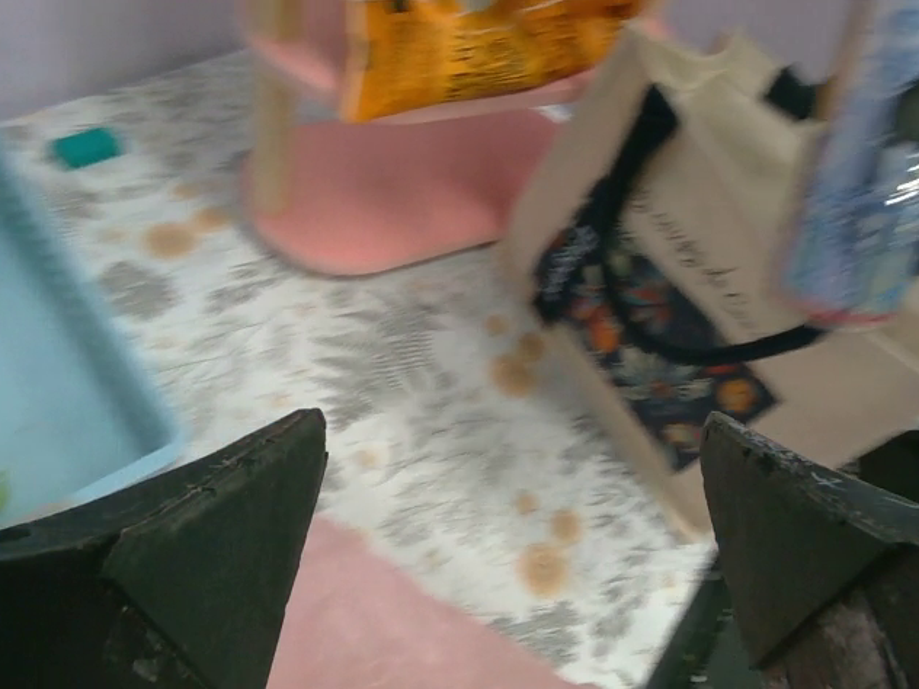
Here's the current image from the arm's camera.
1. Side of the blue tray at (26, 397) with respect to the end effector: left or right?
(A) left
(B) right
(A)
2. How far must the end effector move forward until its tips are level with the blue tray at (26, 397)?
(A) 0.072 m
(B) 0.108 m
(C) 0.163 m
(C)
